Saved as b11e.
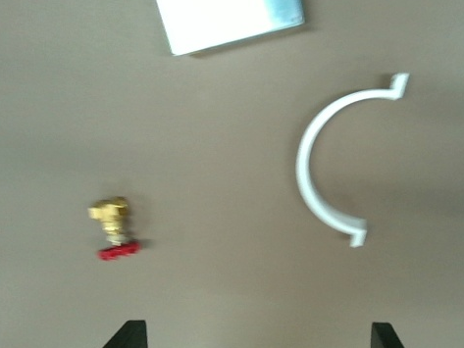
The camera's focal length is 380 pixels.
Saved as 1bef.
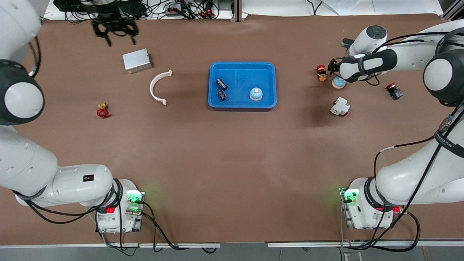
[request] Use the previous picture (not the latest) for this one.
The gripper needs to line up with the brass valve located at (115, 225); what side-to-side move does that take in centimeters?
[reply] Left by 20.0 cm
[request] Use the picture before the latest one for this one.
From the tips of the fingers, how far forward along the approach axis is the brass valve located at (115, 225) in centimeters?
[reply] 31.2 cm
